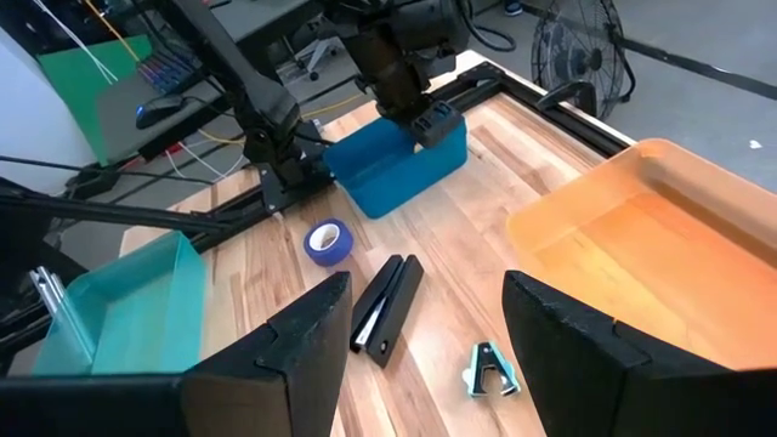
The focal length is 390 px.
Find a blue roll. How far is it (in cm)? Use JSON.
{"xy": [328, 238], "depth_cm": 53.4}
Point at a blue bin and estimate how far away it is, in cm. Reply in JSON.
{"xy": [125, 329], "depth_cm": 56.5}
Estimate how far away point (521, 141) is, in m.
0.56
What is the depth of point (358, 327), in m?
0.41
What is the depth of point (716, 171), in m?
0.35
